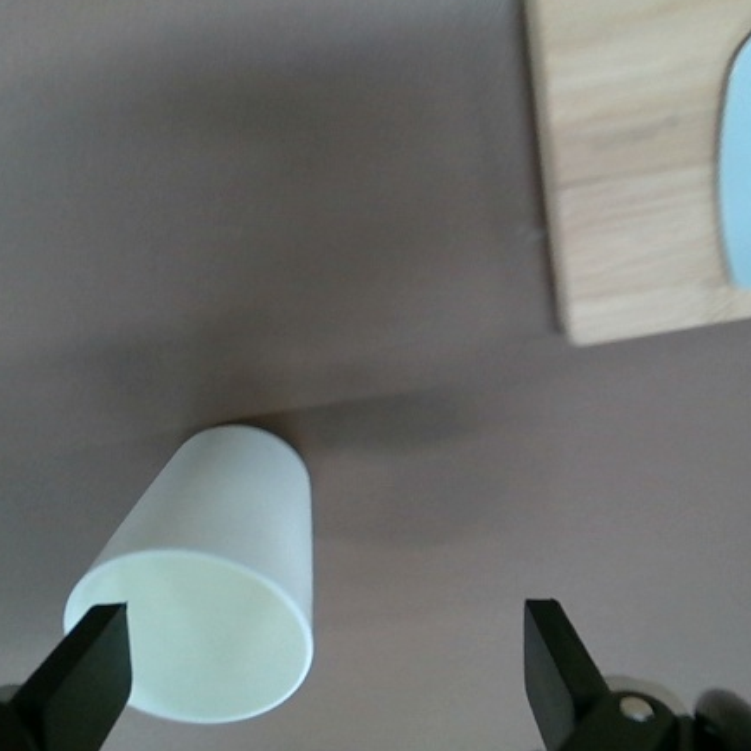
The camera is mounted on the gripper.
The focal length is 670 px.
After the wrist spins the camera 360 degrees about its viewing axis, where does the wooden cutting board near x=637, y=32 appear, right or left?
Right
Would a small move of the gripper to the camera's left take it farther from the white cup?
No
